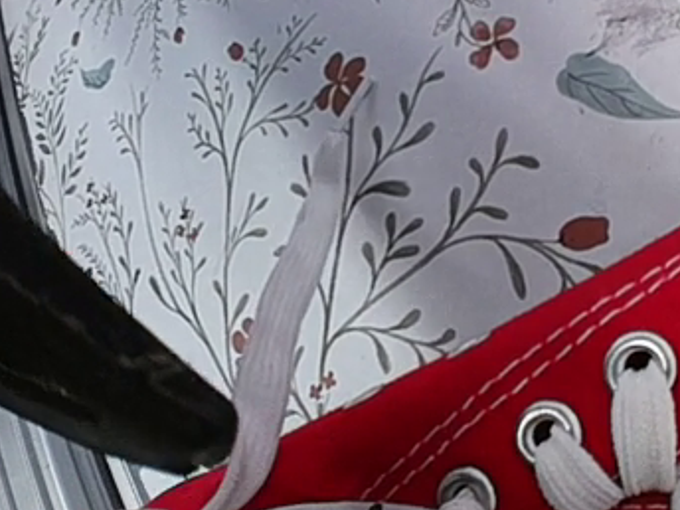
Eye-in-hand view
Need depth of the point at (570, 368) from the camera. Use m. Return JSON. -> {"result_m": 0.087}
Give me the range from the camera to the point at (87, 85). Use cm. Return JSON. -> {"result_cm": 27.1}
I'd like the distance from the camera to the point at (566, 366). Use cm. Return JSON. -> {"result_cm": 8.7}
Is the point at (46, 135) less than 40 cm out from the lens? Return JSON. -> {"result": true}
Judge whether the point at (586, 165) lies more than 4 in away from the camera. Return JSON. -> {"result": true}
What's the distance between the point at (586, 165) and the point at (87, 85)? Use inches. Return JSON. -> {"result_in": 8.5}
